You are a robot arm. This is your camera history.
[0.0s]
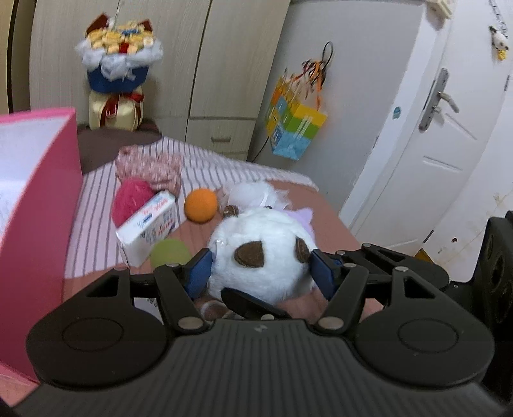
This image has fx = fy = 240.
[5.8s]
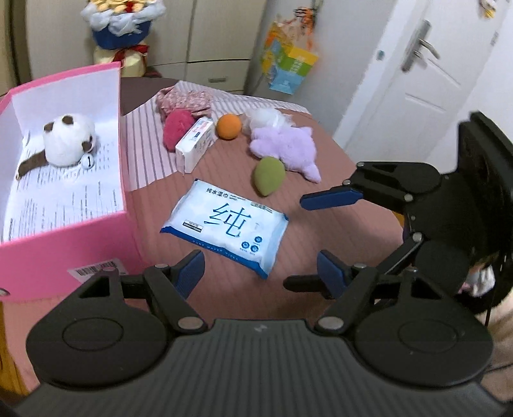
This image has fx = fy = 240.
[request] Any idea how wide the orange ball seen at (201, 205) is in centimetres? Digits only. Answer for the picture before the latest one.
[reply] 4.2
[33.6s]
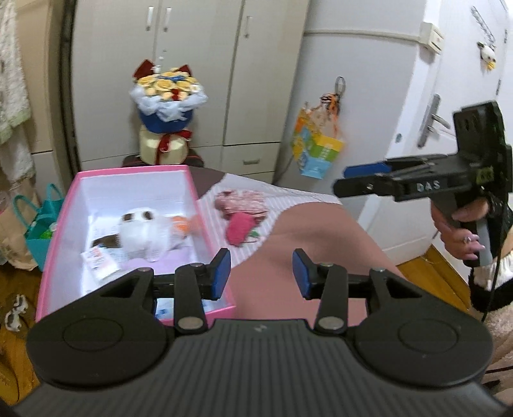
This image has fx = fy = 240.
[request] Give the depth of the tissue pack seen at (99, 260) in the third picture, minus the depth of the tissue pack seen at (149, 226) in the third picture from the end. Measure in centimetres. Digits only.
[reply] 7.7
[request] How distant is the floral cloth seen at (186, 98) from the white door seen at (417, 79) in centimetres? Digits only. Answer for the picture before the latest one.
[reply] 86.1
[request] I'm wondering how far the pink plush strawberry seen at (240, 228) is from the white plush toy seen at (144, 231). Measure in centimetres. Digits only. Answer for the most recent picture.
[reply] 16.8
